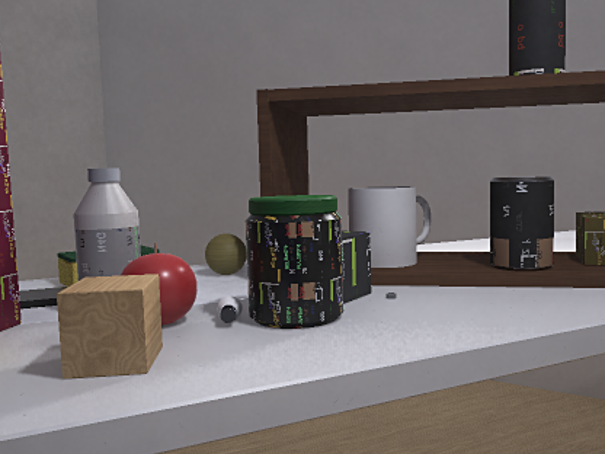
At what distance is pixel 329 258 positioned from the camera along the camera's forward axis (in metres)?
0.513

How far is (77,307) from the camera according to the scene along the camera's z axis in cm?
40.0

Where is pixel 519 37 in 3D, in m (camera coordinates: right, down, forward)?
(0.263, -0.229, 0.694)

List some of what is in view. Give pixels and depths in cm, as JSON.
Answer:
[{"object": "ball", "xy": [226, 253], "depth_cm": 77.5}, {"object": "box", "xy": [597, 239], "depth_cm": 69.3}, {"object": "block", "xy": [109, 326], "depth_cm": 40.3}, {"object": "can", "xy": [522, 223], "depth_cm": 66.7}]

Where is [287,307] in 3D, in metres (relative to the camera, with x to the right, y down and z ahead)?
(-0.013, 0.070, 0.505)

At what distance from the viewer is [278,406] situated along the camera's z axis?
1.240 ft

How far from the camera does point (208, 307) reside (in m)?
0.608

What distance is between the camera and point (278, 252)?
19.75 inches

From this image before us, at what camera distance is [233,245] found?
78.1 centimetres

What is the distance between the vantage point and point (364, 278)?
2.075 ft

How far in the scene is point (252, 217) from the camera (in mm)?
523
